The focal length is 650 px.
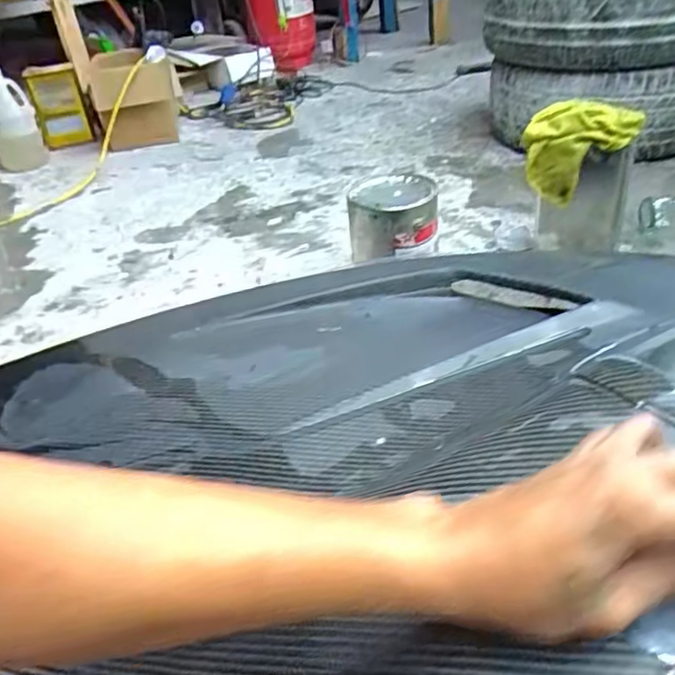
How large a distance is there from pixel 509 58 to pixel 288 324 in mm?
1367

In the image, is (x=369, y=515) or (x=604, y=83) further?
(x=604, y=83)

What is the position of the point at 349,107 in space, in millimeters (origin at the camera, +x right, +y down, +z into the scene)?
(44, -863, 2436)

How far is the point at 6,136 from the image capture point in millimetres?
2135

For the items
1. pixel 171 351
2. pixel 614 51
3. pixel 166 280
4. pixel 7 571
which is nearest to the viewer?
pixel 7 571

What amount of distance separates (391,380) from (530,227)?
1006 mm

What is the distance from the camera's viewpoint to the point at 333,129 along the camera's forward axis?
7.340ft

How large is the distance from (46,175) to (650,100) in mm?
1729

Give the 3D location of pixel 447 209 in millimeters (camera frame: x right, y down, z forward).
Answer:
(265, -309, 1565)

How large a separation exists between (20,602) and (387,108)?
236.8cm

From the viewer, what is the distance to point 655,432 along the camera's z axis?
0.331 metres

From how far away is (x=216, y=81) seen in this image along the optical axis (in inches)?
105.77

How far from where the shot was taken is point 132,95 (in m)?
2.132

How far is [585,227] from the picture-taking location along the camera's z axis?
129.2cm

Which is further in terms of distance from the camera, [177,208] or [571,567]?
[177,208]

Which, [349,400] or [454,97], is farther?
[454,97]

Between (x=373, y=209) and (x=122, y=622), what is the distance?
94.9 centimetres

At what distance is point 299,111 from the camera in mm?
2397

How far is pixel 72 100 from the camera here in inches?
88.98

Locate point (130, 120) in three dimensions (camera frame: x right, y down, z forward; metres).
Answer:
(-0.700, -0.733, 2.195)

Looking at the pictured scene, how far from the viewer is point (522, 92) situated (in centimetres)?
174.0

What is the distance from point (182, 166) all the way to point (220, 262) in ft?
2.194

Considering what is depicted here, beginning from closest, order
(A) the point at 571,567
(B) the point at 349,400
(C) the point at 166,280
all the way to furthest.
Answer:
(A) the point at 571,567 → (B) the point at 349,400 → (C) the point at 166,280
